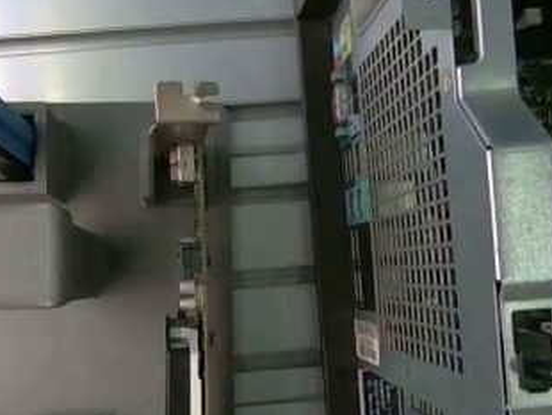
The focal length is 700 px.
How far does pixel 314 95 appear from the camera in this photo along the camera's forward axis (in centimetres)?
32.6

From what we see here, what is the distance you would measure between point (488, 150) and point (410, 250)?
0.229 ft

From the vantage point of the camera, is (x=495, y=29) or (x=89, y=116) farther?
(x=89, y=116)

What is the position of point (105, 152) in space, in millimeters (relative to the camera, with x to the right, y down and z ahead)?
(-80, -26, 326)

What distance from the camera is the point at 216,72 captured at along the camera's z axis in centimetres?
34.0

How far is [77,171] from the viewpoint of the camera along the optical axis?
0.32 m

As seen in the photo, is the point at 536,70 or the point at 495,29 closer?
the point at 495,29

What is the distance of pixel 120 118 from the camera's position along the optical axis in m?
0.33

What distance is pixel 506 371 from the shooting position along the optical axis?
0.17 meters

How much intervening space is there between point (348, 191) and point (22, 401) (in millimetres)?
178

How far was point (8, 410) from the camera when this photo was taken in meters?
0.31

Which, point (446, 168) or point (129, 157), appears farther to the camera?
point (129, 157)

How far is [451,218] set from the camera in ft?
0.66

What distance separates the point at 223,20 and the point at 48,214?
7.30 inches

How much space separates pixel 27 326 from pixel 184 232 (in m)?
0.09

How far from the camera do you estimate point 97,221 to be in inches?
12.71

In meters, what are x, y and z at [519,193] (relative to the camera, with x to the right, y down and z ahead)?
(0.058, -0.003, 0.174)

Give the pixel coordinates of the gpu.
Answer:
[189,392]
